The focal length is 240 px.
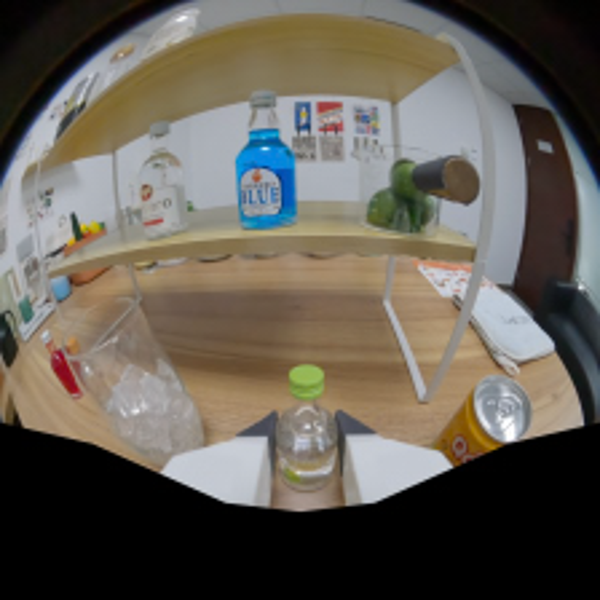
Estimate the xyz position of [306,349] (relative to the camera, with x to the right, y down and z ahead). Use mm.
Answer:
(8, 58, 280)

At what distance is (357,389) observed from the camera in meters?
0.221

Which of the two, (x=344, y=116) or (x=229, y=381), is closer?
(x=229, y=381)

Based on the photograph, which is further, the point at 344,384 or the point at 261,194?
the point at 344,384

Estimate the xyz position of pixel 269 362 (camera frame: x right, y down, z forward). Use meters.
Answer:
(-0.035, 0.070, 0.261)

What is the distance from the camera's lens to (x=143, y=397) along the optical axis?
9.7cm

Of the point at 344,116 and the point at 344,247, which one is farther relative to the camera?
the point at 344,116

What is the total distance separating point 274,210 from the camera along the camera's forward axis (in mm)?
134

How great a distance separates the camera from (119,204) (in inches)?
11.95

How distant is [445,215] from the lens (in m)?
1.708

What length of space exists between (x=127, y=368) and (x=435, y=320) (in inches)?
14.68

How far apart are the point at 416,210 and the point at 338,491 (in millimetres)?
201

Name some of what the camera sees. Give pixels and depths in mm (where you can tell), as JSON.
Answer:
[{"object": "wooden shelf", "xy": [269, 242], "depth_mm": 129}, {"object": "clear glass", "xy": [135, 381]}, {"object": "blue bottle", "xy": [266, 167], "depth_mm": 121}, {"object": "dark green bottle", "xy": [421, 188], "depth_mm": 97}, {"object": "orange can", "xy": [486, 419]}, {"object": "counter", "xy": [269, 336], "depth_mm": 304}]

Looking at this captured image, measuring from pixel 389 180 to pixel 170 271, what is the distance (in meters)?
0.571

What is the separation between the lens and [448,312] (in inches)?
13.21

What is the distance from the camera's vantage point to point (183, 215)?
0.158m

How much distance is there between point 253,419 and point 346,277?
0.337 metres

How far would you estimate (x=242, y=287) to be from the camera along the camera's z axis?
17.15 inches
